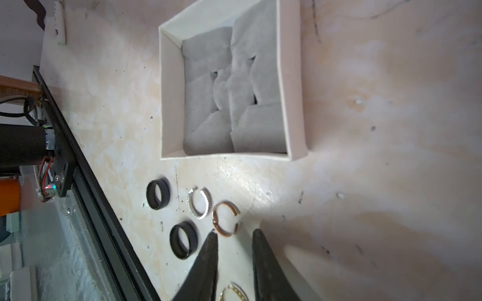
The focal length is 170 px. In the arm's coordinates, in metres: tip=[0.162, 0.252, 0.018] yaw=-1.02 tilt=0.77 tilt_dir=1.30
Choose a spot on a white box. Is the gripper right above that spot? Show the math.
White box: at (206, 14)
Spot straight below the gripper: (244, 234)
Gap right in the picture ≈ -0.004 m
Gap up in the picture ≈ 0.113 m
Picture right, in the arm's axes = (cos(yaw), sin(yaw)) = (cos(-1.02), sin(-1.02)) = (0.523, -0.852)
Picture up, in the arm's axes = (-sin(yaw), cos(yaw)) = (0.852, 0.523)
Move = gap right × picture right + gap up × picture up = -0.004 × (0.523, -0.852) + 0.113 × (0.852, 0.523) = (0.094, 0.063) m
New position = tip + move = (0.162, 0.252) + (0.094, 0.063) = (0.256, 0.315) m
Length of the move = √(0.094² + 0.063²) = 0.113 m
Lined up (within 0.02 m)? 0.113 ≥ 0.02, so no
